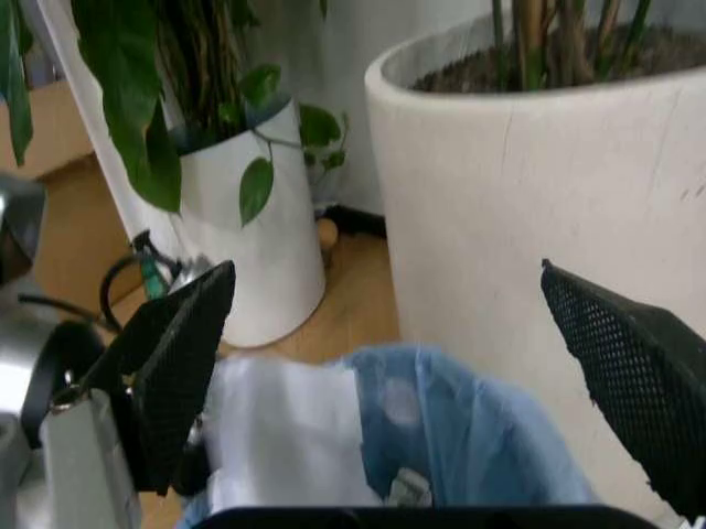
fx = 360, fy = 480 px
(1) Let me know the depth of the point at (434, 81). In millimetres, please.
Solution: Its depth is about 538 millimetres.
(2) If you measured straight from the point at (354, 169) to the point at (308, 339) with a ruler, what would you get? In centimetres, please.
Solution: My estimate is 47.7 centimetres.
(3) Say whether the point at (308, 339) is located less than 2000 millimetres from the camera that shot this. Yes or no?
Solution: Yes
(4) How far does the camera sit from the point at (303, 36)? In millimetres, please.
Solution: 1106 millimetres or so.
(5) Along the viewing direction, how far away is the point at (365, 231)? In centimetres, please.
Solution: I'd estimate 131.3 centimetres.
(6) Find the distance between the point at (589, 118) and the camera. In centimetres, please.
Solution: About 25.9 centimetres.
